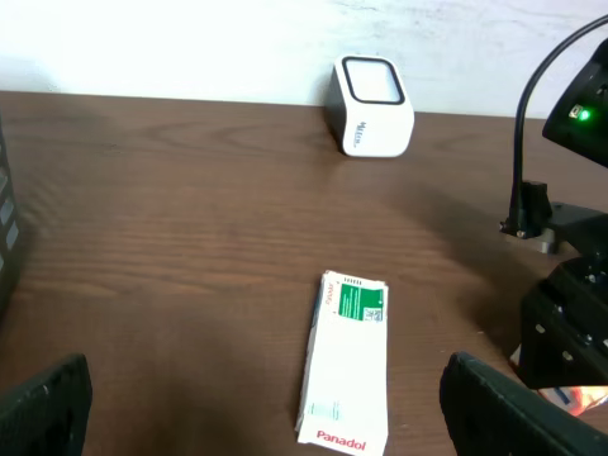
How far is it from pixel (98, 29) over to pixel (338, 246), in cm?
40.5
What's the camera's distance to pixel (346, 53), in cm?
58.0
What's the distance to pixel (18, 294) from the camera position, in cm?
29.1
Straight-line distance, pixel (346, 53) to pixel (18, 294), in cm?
49.4
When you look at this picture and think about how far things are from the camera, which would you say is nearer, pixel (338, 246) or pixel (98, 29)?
pixel (338, 246)
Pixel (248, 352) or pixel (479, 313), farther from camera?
pixel (479, 313)
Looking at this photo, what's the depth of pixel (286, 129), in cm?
55.1
